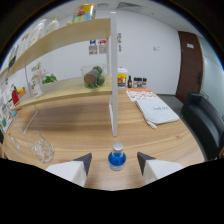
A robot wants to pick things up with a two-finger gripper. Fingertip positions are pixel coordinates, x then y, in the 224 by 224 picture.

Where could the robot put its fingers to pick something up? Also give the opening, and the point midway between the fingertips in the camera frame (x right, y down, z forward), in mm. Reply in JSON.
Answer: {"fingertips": [[105, 151], [129, 156]], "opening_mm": 48, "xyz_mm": [11, 83, 160]}

